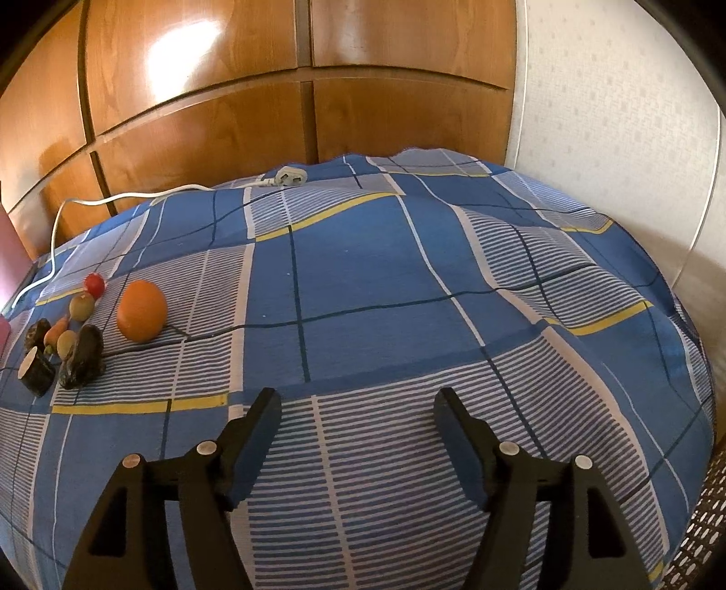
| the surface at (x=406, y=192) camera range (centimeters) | 29 |
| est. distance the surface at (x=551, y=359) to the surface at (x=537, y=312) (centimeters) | 4 |
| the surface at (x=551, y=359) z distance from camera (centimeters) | 12 |
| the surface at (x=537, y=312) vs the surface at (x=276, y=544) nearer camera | surface at (x=276, y=544) |
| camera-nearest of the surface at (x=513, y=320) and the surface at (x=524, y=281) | surface at (x=513, y=320) |
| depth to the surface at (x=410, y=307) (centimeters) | 17 |
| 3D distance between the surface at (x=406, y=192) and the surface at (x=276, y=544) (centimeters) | 33 |
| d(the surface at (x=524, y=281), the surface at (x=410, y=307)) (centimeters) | 9 |
